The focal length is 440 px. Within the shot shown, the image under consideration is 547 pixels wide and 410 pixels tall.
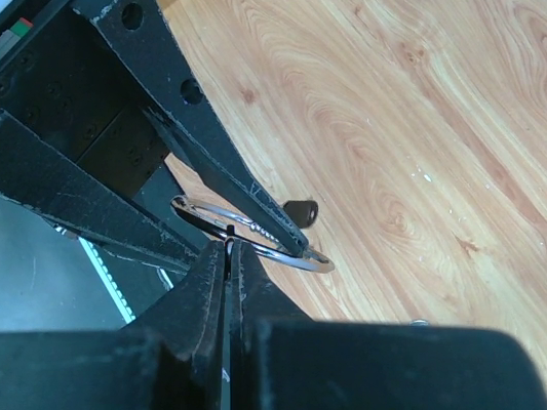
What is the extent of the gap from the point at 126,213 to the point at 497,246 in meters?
0.392

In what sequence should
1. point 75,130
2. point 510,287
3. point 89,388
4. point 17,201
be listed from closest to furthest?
point 89,388
point 17,201
point 75,130
point 510,287

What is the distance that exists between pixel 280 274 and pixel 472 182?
0.205 m

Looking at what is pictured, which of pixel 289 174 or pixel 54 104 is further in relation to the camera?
pixel 289 174

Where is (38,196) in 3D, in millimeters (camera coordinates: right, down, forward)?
(-70, -3, 123)

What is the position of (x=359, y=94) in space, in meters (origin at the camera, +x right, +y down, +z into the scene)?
(0.086, -0.113, 0.458)

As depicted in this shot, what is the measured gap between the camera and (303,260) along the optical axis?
0.202 metres

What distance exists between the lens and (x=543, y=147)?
0.437 m

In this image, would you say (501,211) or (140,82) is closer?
(140,82)

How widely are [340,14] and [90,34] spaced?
387 mm

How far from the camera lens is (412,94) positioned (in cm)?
45.2

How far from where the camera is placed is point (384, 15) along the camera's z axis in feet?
1.505

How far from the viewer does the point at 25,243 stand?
0.488m

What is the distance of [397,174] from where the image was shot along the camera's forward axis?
450 millimetres

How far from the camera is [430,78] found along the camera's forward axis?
451 mm

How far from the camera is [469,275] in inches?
17.26

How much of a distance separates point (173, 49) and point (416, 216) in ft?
1.174
